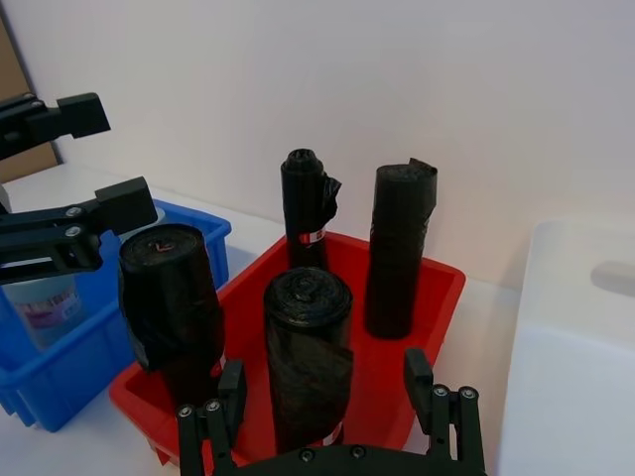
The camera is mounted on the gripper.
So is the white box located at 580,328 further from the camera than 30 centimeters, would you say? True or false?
true
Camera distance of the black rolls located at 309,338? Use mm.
About 163 millimeters.
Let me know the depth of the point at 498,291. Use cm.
43.2 centimeters, roughly.
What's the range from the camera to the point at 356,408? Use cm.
Somewhere near 31.2 centimeters.
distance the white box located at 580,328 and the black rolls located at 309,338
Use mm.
My estimate is 327 millimeters.
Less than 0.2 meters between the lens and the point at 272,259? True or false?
false
